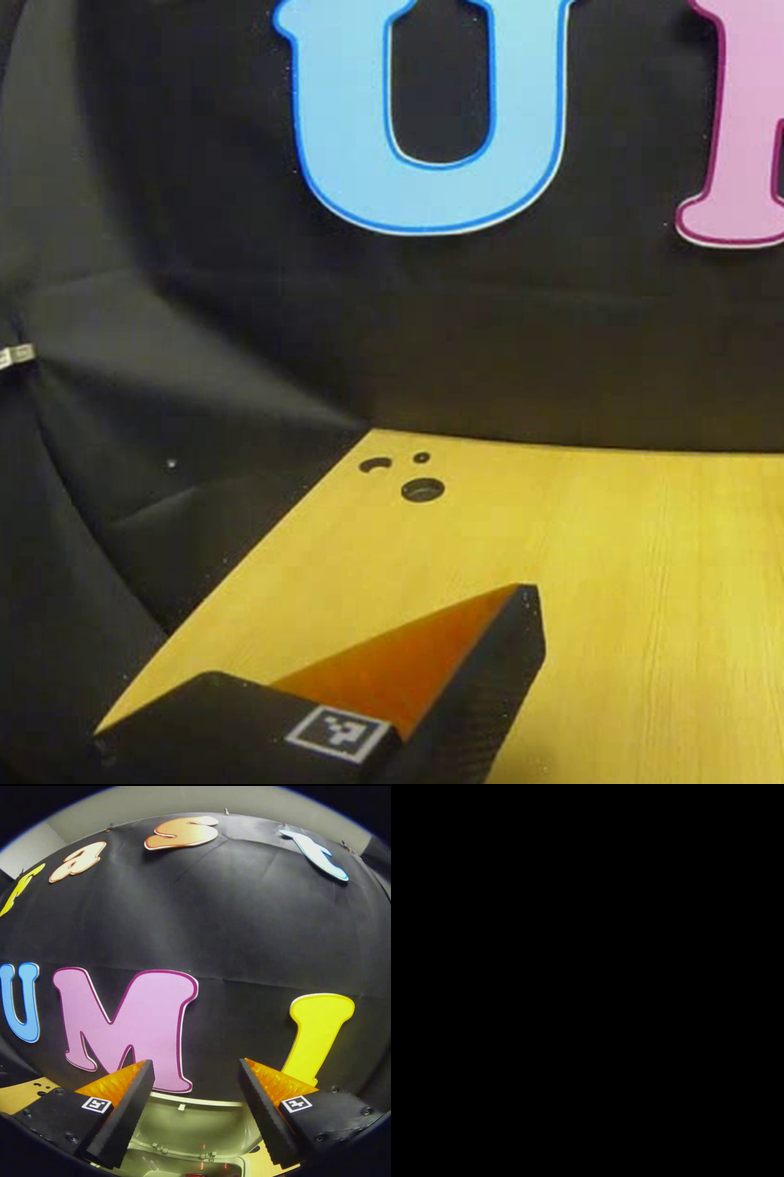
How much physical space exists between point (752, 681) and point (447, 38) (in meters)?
0.675

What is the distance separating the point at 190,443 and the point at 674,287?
28.64 inches

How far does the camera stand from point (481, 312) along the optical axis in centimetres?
63.6

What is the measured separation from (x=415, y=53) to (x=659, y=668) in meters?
0.642

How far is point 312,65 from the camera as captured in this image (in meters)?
0.535

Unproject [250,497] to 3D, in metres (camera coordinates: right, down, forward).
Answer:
(-0.219, 0.170, 0.859)

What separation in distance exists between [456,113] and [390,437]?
0.492 meters

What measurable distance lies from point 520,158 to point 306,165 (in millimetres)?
233

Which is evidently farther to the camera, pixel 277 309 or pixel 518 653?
pixel 277 309

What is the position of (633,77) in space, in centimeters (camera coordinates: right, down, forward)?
(18.5, -31.4, 42.8)

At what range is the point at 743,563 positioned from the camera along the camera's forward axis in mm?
469

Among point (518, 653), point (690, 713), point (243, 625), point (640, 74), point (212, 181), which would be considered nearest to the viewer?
point (518, 653)

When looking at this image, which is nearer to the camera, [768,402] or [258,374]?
[768,402]

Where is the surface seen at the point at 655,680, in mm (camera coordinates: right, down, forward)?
(172, 260, 387)

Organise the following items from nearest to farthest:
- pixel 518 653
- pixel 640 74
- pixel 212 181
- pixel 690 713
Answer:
1. pixel 518 653
2. pixel 690 713
3. pixel 640 74
4. pixel 212 181

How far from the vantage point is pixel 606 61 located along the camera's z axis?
0.429 metres

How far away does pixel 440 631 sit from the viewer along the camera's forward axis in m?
0.134

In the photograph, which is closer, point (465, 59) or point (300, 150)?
point (465, 59)

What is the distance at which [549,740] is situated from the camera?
14.32 inches

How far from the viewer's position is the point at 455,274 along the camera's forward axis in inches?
24.36

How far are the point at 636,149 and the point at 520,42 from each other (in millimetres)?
158

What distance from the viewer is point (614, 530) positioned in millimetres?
569

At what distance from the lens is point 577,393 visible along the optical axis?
2.144 ft
